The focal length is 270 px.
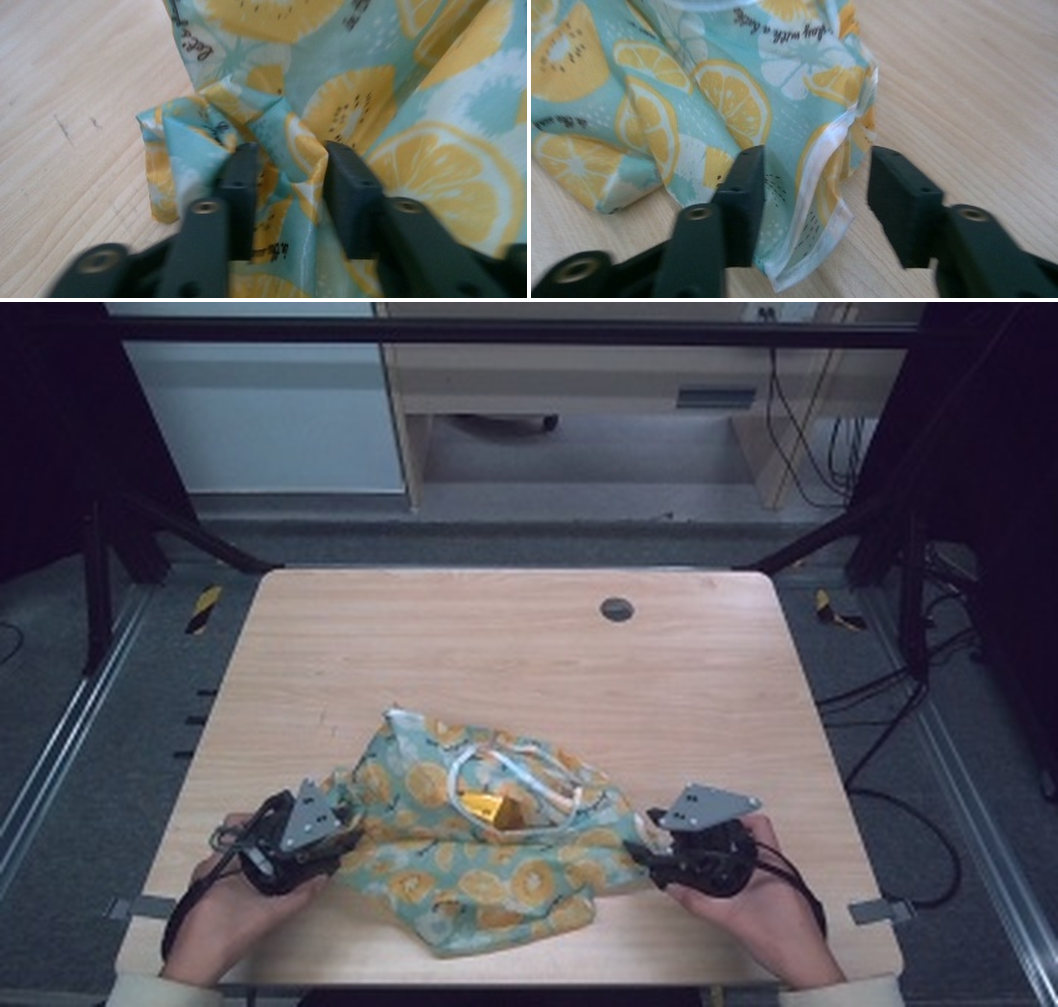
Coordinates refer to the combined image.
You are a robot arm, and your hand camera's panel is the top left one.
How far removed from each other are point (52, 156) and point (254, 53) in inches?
7.05

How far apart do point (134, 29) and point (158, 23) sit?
0.024m

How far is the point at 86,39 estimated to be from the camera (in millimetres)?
238

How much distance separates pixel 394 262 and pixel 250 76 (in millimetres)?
71

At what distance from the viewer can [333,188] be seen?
0.288 feet

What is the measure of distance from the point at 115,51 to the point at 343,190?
8.72 inches

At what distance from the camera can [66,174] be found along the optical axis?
179 millimetres

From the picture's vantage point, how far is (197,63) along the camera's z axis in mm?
95

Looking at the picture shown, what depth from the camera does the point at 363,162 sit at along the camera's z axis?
0.087m

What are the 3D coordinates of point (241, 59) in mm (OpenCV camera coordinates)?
(-8, -31, 92)

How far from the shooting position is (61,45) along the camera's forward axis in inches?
9.65

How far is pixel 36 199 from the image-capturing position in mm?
177

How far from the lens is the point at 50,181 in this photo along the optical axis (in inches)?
7.09

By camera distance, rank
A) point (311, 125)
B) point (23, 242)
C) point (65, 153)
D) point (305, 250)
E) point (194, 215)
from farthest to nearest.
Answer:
point (65, 153) > point (23, 242) > point (311, 125) > point (305, 250) > point (194, 215)

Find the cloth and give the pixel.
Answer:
(373, 93)

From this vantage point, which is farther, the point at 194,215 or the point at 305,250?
the point at 305,250

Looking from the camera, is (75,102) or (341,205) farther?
(75,102)

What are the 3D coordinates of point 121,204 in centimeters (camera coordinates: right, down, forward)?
(-8.4, 3.2, 15.8)
